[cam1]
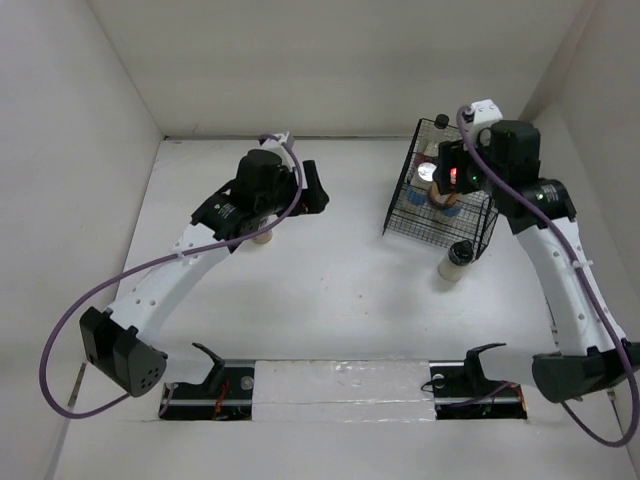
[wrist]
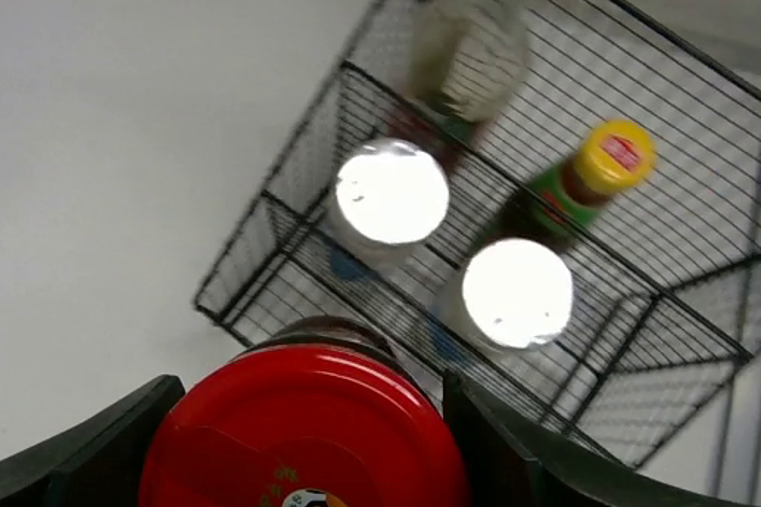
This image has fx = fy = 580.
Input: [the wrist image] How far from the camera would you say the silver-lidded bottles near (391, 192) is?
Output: 29.5 cm
